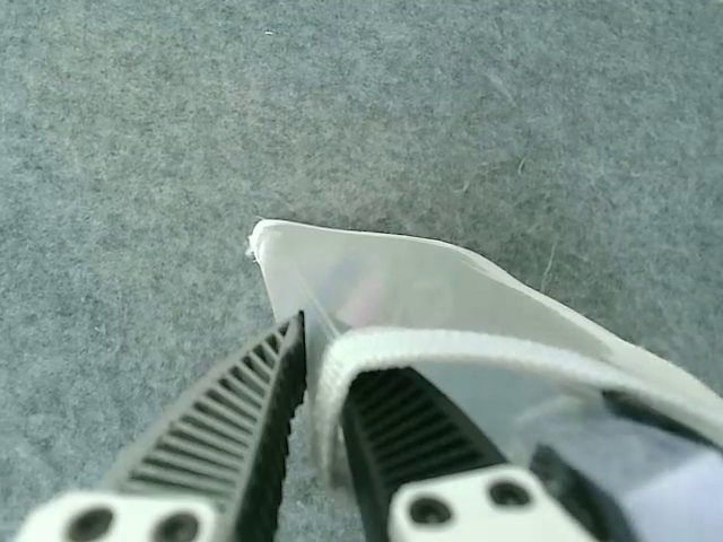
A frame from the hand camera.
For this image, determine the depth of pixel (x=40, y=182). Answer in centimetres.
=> 30.6 centimetres
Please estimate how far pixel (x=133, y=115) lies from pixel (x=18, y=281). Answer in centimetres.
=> 12.1 centimetres
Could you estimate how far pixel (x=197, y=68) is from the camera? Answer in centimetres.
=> 33.4 centimetres
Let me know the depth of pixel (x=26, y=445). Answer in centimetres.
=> 27.7 centimetres
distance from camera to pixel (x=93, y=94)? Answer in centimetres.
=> 32.2 centimetres
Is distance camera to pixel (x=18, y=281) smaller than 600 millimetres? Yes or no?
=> yes
